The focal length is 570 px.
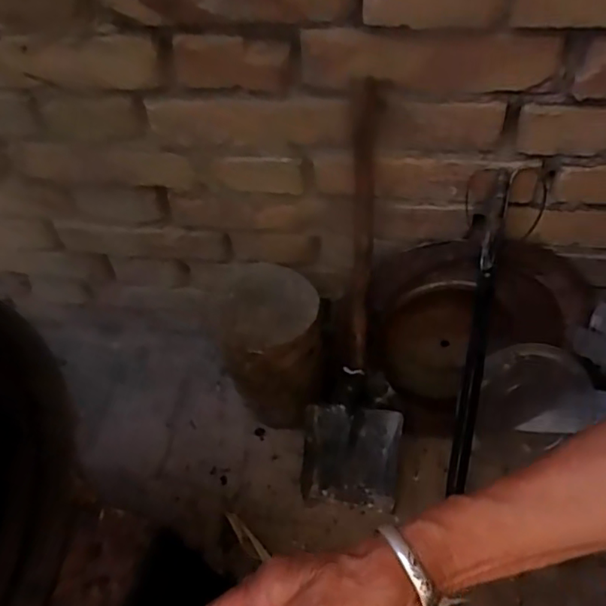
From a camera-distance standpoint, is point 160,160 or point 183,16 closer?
point 183,16

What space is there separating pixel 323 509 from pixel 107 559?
0.477m

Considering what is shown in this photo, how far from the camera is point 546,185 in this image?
57.4 centimetres

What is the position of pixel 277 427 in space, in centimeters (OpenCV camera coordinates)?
(-3.7, 17.7, 80.7)

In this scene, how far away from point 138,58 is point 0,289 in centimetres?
50.5

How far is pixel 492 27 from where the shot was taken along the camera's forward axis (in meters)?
0.458

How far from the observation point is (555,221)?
23.72 inches

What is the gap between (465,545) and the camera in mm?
314

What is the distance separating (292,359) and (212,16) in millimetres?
358

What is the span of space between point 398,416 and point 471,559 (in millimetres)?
384

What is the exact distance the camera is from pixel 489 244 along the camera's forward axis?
23.00 inches

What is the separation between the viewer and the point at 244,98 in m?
0.553

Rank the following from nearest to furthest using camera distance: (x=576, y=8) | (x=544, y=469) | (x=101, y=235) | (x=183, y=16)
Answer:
(x=544, y=469)
(x=576, y=8)
(x=183, y=16)
(x=101, y=235)

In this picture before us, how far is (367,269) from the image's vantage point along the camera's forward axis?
60.4cm

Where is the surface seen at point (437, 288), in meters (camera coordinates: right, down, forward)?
(0.157, -0.017, 0.666)

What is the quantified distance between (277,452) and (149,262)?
0.316 m

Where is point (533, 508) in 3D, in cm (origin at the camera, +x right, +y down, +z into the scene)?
(12.8, 11.4, 31.6)

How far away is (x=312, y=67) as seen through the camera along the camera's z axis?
0.519 m

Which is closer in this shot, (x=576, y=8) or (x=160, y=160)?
(x=576, y=8)

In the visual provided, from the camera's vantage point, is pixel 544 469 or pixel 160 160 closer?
pixel 544 469

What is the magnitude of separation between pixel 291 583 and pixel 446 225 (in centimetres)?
43.3

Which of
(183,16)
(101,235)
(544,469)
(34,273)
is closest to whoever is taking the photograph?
(544,469)

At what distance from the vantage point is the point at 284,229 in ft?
2.243
